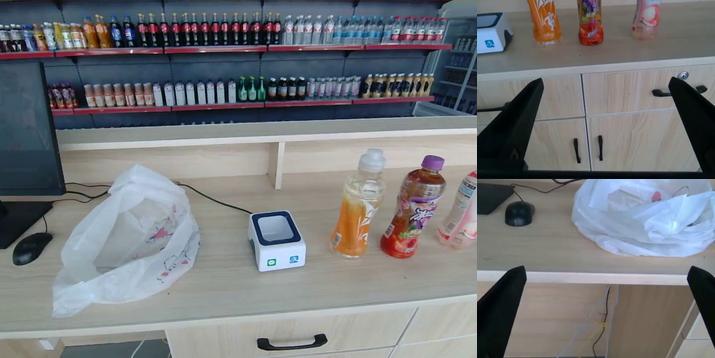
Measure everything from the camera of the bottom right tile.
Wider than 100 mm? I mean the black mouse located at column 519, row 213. no
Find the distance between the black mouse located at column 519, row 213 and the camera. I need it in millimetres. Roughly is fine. 409 mm
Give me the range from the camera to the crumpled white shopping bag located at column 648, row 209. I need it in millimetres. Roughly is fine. 315 mm
